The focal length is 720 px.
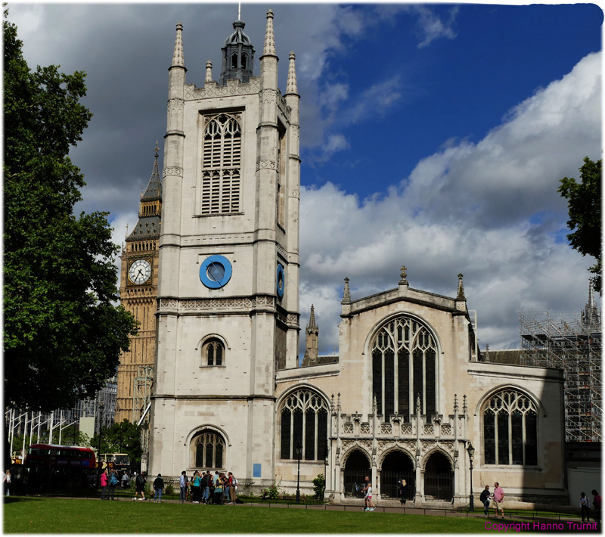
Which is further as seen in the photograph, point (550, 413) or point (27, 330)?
point (550, 413)

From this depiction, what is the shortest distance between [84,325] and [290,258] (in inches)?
835

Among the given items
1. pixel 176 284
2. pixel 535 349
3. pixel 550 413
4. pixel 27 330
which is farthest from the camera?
pixel 535 349

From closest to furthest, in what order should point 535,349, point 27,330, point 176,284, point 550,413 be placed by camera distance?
point 27,330
point 550,413
point 176,284
point 535,349

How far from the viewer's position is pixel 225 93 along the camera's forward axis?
49344 mm

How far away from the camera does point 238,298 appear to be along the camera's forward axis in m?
45.6

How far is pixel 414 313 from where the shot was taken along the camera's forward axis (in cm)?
4262

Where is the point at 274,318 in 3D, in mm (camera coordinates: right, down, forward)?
(-1768, 3136, 44906)

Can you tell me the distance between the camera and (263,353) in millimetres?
43906

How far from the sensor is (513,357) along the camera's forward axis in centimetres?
7500

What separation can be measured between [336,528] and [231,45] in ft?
133

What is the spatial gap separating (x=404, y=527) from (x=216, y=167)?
1215 inches

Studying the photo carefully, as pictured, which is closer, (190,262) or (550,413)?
(550,413)

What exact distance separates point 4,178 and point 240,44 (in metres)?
29.6

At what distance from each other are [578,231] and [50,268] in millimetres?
20936

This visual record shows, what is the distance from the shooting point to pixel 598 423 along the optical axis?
188 ft

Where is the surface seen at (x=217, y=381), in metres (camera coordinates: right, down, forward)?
(-5.29, 7.02, 44.75)

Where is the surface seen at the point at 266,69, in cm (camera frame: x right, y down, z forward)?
(-242, -1339, 4859)

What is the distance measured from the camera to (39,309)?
27047mm

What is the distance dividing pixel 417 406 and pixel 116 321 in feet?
62.2

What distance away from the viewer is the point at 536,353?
64125 millimetres

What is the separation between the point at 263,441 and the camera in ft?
141

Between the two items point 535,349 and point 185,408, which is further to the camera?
point 535,349
